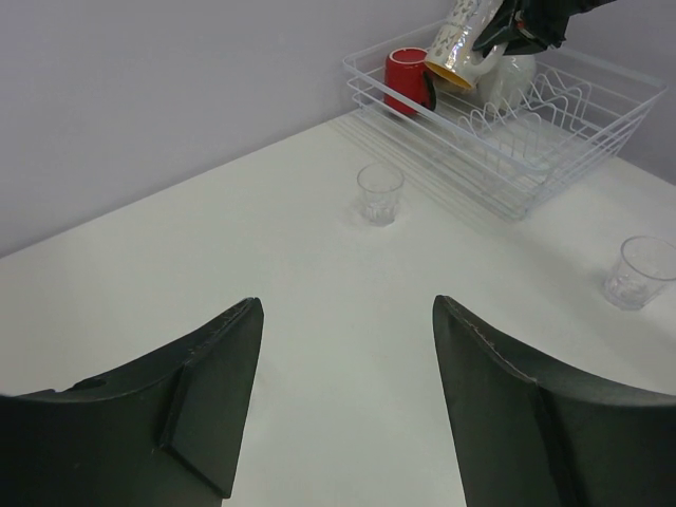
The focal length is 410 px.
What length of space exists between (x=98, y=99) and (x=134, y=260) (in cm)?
22.1

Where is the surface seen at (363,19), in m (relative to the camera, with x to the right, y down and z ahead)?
(0.035, -0.401, 0.699)

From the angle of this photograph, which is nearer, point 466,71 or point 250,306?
point 250,306

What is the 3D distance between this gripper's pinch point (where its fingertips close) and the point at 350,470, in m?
0.303

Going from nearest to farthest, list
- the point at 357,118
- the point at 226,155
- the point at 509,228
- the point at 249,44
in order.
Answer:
the point at 509,228, the point at 249,44, the point at 226,155, the point at 357,118

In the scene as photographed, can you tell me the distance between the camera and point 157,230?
2.014 feet

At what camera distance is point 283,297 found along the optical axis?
524mm

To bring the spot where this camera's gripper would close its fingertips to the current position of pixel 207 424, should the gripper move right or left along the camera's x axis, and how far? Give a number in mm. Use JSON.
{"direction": "left", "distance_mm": 32}

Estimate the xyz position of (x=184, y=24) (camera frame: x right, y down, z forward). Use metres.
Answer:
(-0.215, -0.310, 0.552)

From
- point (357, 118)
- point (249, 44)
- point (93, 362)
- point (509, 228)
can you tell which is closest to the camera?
point (93, 362)

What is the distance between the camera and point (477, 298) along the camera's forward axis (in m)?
0.505

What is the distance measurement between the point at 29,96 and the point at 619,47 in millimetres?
845

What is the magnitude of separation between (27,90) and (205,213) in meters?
0.259

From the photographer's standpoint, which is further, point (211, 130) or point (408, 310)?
point (211, 130)

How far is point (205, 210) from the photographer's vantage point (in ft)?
2.093

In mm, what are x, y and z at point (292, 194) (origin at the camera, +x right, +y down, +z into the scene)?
(-81, -93, 650)

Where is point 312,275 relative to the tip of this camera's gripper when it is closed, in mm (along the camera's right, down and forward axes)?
(-42, 9, 395)

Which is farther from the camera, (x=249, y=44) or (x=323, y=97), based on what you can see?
(x=323, y=97)

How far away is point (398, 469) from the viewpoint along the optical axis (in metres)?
0.387

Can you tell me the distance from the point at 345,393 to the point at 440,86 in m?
0.614

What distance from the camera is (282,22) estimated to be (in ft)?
2.047

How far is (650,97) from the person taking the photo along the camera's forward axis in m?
0.611

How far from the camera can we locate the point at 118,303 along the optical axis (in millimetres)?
531

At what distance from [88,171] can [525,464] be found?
68.1 centimetres

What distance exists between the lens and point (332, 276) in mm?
541

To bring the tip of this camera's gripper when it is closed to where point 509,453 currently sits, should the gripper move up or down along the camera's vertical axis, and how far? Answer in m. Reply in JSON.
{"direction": "down", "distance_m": 0.018}

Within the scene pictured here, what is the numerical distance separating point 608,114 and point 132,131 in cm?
74.9
